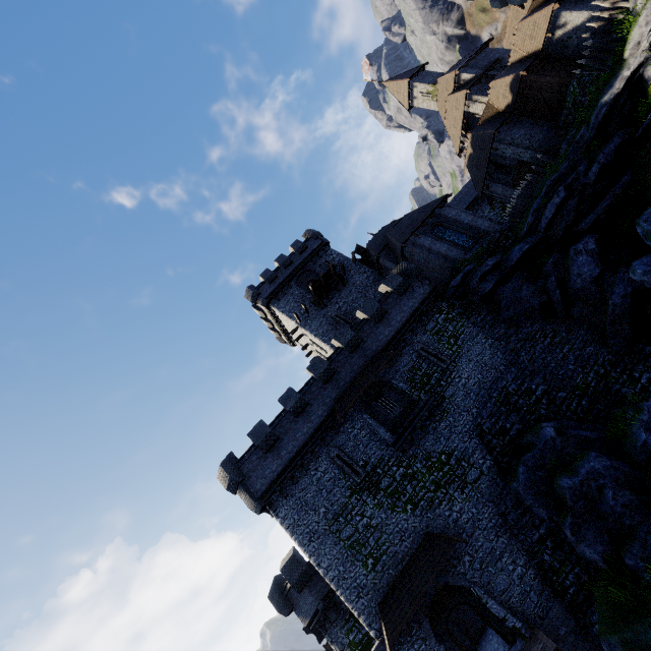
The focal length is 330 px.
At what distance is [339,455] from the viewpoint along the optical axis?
20.8m

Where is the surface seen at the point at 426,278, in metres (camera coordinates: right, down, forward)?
(7.94, -3.71, 25.55)

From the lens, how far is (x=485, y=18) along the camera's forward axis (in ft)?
236

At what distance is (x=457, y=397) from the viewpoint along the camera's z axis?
68.9ft

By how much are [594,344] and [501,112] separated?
74.4ft

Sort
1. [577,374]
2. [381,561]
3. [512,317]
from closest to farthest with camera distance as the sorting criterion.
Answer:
[381,561], [577,374], [512,317]

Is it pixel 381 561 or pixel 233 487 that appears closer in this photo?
pixel 381 561

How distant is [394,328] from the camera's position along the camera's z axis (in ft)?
79.1

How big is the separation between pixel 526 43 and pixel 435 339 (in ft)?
88.2

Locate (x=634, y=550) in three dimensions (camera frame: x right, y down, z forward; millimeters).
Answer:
(12048, 8793, 12703)

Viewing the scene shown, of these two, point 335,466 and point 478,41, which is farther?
point 478,41

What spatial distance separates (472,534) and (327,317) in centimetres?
2121

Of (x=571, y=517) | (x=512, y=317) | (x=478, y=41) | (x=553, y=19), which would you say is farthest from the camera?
(x=478, y=41)

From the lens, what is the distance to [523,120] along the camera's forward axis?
2827 cm

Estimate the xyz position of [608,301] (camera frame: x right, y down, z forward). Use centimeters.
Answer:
(1644, -139, 1889)

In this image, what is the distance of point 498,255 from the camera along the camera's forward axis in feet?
78.2

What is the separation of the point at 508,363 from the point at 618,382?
5.51 meters

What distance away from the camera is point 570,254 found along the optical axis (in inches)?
796

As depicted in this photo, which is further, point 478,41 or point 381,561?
point 478,41

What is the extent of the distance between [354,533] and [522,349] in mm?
15542

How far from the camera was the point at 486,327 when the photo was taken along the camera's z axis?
74.6 feet

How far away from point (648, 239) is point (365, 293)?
2115 cm

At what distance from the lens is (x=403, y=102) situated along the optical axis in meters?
45.1
